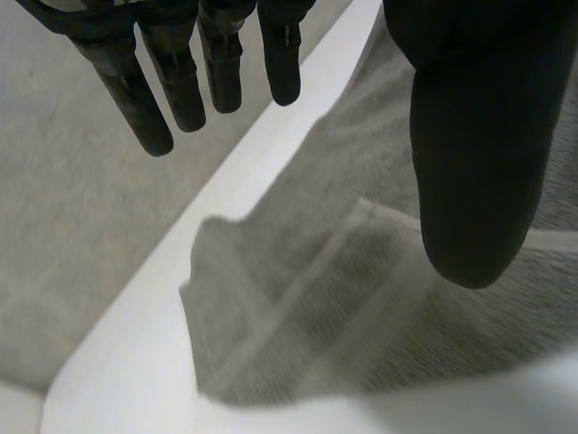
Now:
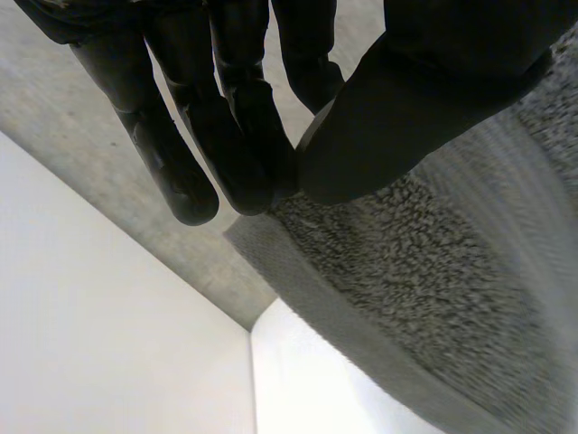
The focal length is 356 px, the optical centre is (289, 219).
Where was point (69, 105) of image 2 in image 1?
out of view
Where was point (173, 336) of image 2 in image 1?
out of view
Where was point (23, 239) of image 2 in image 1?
out of view
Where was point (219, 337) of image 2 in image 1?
out of view
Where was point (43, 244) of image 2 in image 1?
out of view
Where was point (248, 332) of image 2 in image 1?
[42, 399]
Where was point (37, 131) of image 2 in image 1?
out of view
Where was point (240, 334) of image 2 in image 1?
[26, 405]
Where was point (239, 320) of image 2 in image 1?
[28, 385]
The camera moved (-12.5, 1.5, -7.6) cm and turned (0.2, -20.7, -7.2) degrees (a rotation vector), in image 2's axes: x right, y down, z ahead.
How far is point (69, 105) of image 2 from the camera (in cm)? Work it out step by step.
In image 1: out of view, so can't triangulate
Depth ~ 66.5 cm
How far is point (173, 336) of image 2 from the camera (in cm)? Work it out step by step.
In image 1: out of view, so can't triangulate
Depth ~ 58.0 cm
